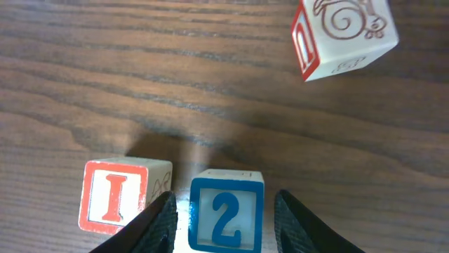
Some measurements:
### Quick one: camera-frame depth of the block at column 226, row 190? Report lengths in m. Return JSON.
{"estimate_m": 0.091}

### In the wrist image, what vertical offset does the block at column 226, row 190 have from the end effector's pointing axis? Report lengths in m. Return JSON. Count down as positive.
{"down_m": -0.010}

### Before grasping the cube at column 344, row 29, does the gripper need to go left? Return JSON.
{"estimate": false}

